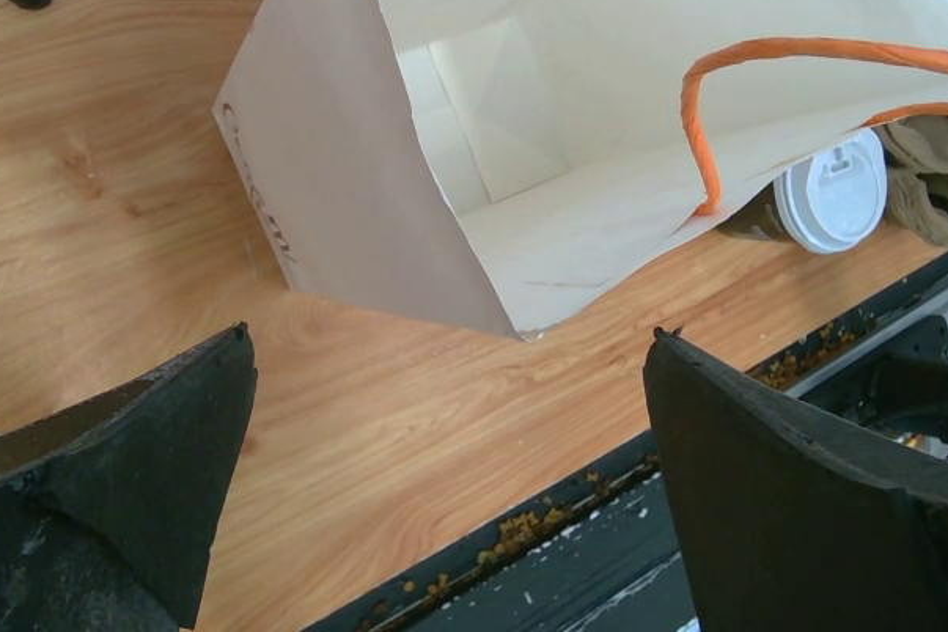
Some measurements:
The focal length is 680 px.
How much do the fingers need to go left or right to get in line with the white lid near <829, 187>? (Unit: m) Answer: Right 0.236 m.
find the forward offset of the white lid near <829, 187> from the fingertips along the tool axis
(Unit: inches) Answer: 8.8 in.
